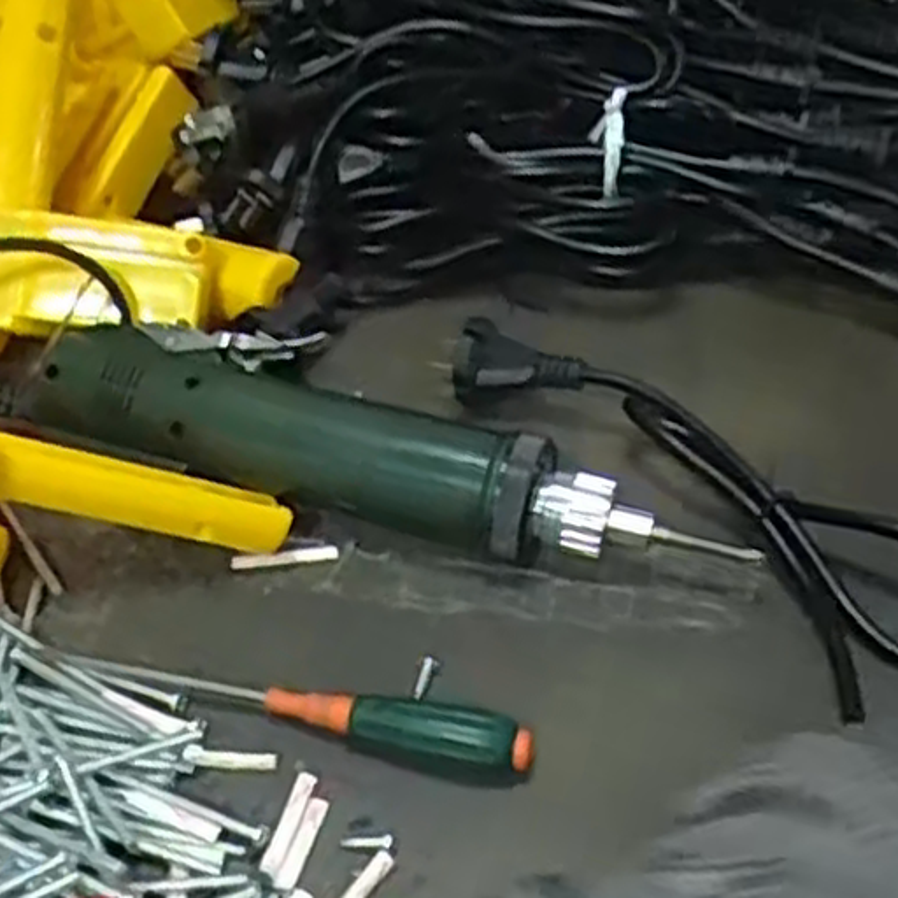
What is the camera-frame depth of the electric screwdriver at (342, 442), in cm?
40.5
